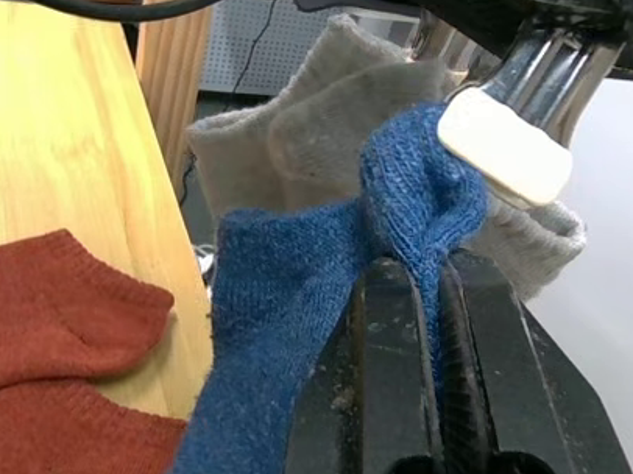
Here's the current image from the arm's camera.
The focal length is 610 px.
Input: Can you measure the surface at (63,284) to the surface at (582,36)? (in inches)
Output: Somewhere around 11.5 in.
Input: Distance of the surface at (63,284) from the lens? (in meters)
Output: The camera is 0.325 m from the surface at (63,284).
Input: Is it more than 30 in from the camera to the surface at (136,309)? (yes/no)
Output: no
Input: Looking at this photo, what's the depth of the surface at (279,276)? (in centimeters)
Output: Approximately 12.0 cm.
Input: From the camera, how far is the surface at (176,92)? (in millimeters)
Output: Around 507 mm.
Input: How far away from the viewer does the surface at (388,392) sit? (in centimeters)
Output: Looks like 6.5 cm.
